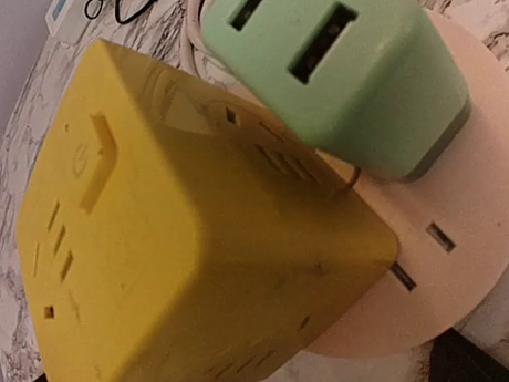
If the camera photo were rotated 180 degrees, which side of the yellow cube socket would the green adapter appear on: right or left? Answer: Left.
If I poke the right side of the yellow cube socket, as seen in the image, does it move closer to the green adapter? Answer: No.
